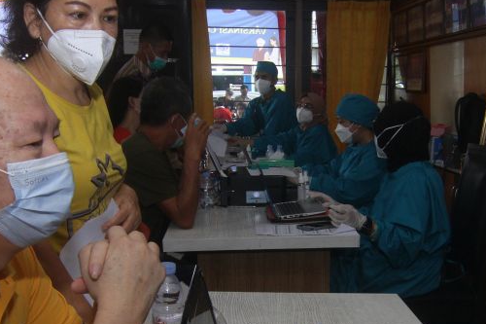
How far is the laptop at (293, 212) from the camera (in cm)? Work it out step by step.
Edges: (265, 215), (326, 209)
Real size ~ 26.6 cm
Size in the image = sqrt((326 - 265)**2 + (215 - 209)**2) = 61 px
Focal length ~ 660 px
Depth = focal length * real size / size in the image = 660 * 26.6 / 61 = 287.8 cm
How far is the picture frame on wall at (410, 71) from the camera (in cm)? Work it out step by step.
Edges: (412, 52), (412, 92)
Real size ~ 36.7 cm
Size in the image = 92 - 52 = 40 px
Depth = focal length * real size / size in the image = 660 * 36.7 / 40 = 605.6 cm
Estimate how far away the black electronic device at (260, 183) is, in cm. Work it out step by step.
Edges: (221, 186), (297, 186)
Real size ~ 38.3 cm
Size in the image = 297 - 221 = 76 px
Depth = focal length * real size / size in the image = 660 * 38.3 / 76 = 332.6 cm
